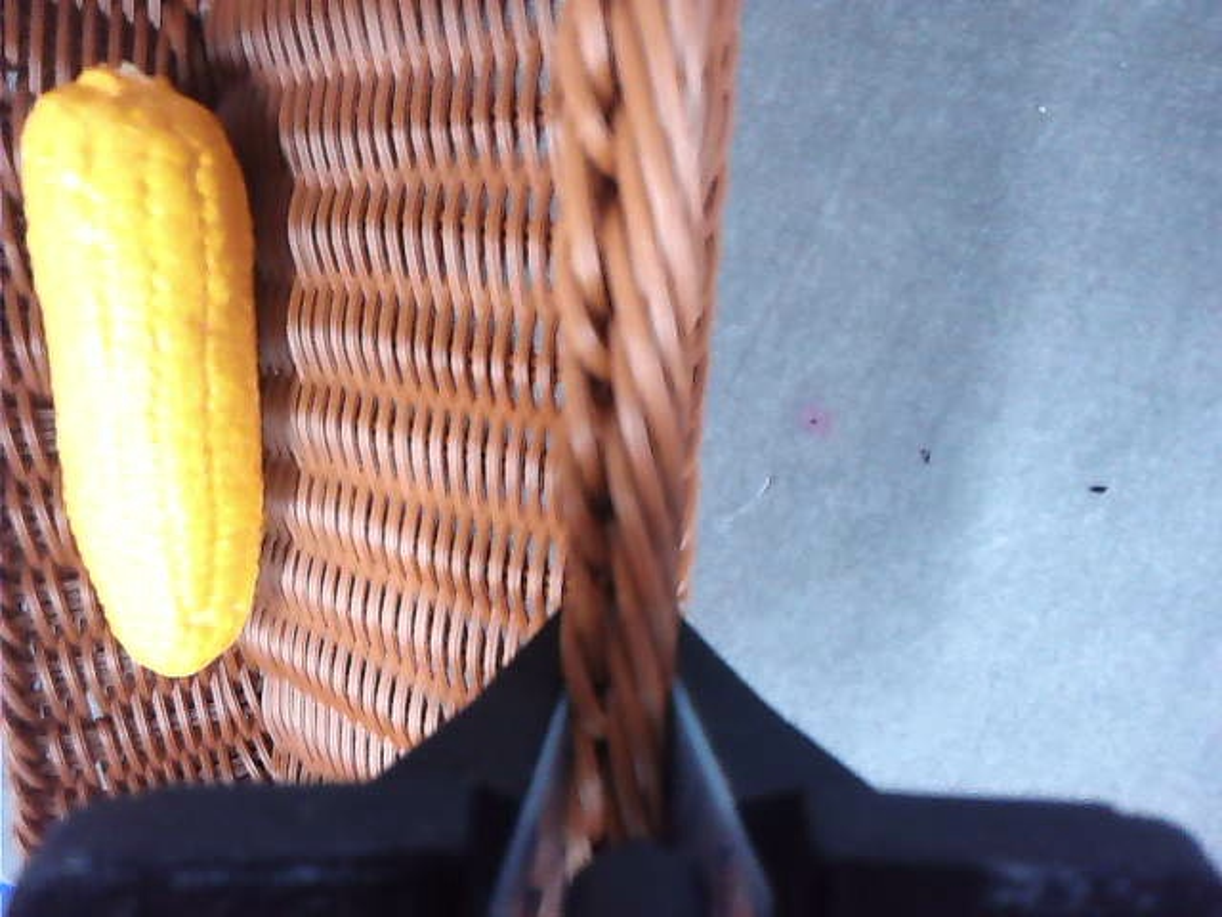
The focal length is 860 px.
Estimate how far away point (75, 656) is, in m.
0.22
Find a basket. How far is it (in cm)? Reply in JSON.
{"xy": [631, 383], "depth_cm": 9.3}
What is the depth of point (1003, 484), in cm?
28.4
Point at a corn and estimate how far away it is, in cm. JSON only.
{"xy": [144, 365], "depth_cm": 18.5}
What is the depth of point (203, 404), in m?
0.19
